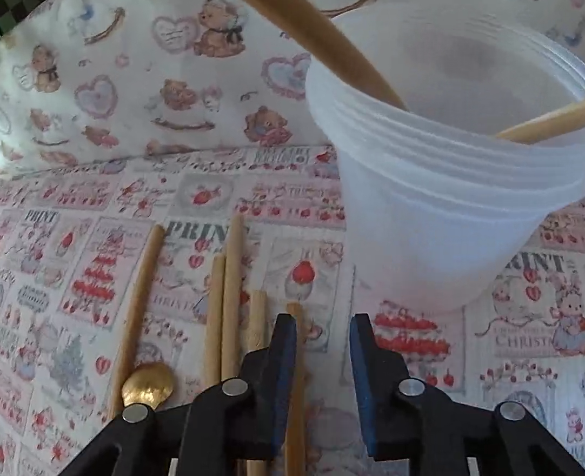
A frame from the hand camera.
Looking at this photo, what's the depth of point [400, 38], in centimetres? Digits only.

11.4

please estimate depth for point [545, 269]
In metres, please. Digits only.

0.137

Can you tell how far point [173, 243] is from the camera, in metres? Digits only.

0.185

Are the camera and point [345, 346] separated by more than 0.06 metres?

Yep

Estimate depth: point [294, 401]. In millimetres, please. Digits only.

126

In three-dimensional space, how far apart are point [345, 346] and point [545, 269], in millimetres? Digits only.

114

